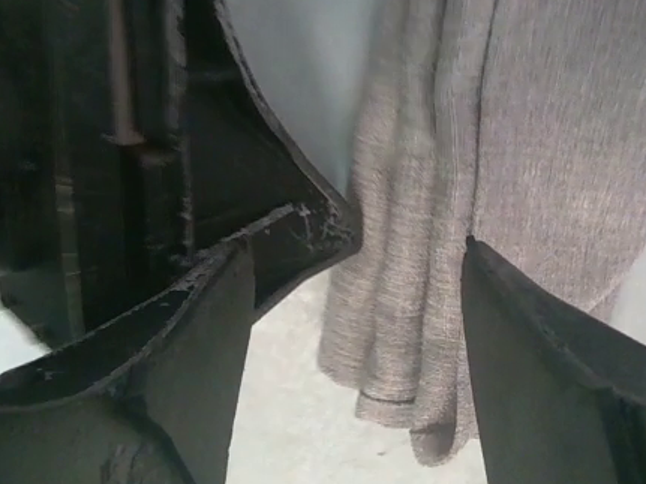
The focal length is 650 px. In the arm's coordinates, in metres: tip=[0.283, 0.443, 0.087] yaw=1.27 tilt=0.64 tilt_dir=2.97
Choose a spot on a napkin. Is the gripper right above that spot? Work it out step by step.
Napkin: at (559, 47)
Spot straight below the gripper: (376, 180)
Offset right in the picture: about 0.052 m
Offset up in the picture: about 0.043 m
Picture right, in the arm's axes = (cos(yaw), sin(yaw)) = (cos(1.27), sin(1.27)) = (0.296, 0.955)
Picture up, in the arm's axes = (-sin(yaw), cos(yaw)) = (-0.955, 0.296)
Move = offset right * picture right + offset up * picture up = 0.052 * (0.296, 0.955) + 0.043 * (-0.955, 0.296) = (-0.026, 0.062) m
Goal = tip + move = (0.283, 0.443) + (-0.026, 0.062) = (0.257, 0.505) m
Distance to move = sqrt((-0.026)^2 + 0.062^2) = 0.067 m
Lined up (within 0.02 m)? 0.067 >= 0.02, so no
